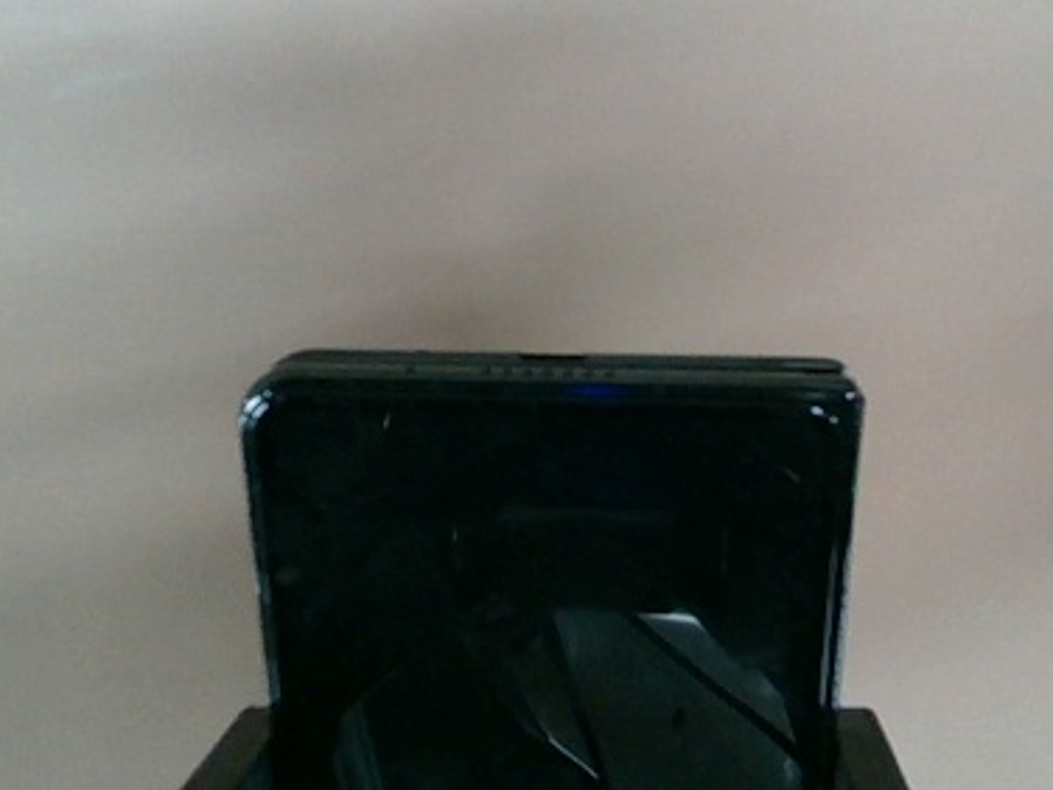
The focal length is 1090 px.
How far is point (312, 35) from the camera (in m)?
0.27
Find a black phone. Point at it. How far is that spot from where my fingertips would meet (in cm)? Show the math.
Where the fingertips would meet: at (556, 750), depth ≈ 16.4 cm
Black phone: at (550, 572), depth ≈ 14.3 cm
Forward = object depth - fingertip depth = 14.3 - 16.4 = -2.1 cm
Right of the fingertips ≈ 0.1 cm
Down from the fingertips ≈ -3.2 cm
Straight-line distance = √(forward² + right² + down²) = √((-2.1)² + 0.1² + (-3.2)²) = 3.8 cm
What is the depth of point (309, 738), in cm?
14.8
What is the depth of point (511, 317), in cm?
30.9
